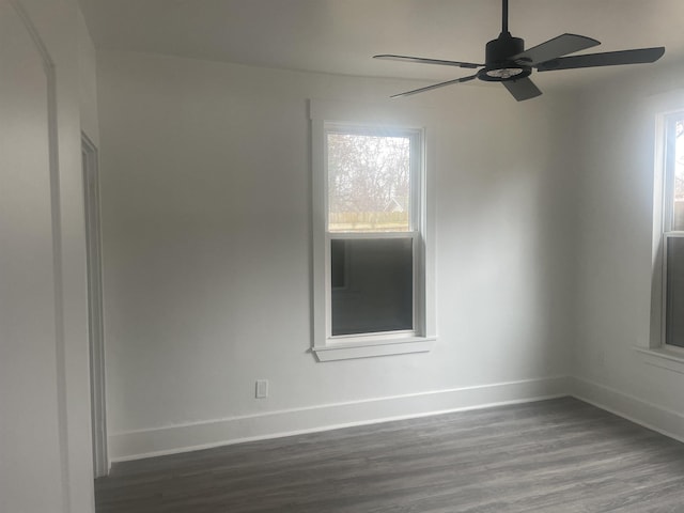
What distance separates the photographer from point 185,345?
3.43 metres

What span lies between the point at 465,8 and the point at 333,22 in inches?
27.1

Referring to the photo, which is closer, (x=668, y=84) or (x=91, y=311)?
(x=91, y=311)

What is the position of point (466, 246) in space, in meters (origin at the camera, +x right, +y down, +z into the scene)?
(1.01, -0.08, 4.14)

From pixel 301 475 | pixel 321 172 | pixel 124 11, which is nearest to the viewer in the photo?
pixel 124 11

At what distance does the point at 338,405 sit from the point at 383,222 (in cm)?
142

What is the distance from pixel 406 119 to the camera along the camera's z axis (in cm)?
391

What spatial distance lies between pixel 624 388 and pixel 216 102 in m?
3.74

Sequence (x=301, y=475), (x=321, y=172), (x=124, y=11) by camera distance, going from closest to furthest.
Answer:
(x=124, y=11)
(x=301, y=475)
(x=321, y=172)

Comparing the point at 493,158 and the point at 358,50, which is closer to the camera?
the point at 358,50

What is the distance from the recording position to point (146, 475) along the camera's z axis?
3104mm

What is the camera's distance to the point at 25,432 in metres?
0.76

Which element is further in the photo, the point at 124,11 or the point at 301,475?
the point at 301,475

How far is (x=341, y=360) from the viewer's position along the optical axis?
12.5ft

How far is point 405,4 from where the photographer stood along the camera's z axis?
2518 millimetres

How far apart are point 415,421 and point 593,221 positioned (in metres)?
2.21

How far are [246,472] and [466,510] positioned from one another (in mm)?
1313

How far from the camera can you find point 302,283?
12.1 ft

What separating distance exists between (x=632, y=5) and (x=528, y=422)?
2.85 metres

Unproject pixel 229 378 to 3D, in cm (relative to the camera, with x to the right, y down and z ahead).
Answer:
(-78, 85, 354)

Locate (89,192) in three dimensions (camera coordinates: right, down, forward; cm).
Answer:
(-148, -37, 300)

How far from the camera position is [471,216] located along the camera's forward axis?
4.13 metres

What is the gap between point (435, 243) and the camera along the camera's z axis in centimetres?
403
